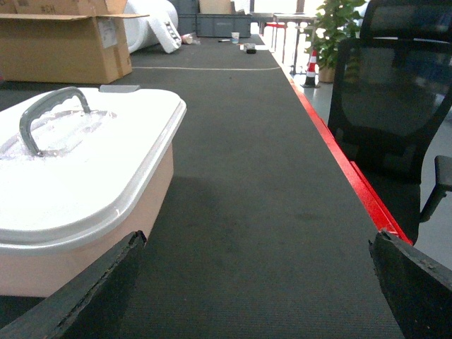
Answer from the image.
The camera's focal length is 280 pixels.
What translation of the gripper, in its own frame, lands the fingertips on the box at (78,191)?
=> 142 mm to the left / 64 mm down / 126 mm forward
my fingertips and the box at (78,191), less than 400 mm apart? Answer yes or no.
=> Yes
